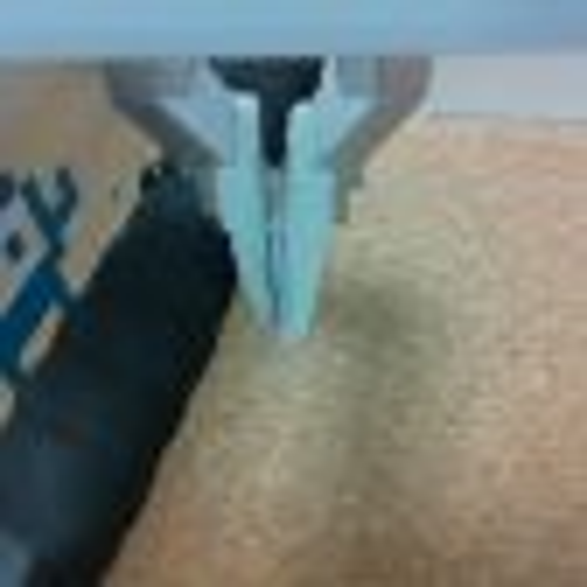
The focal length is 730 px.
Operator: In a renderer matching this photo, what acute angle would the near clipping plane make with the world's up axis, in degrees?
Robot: 49 deg.
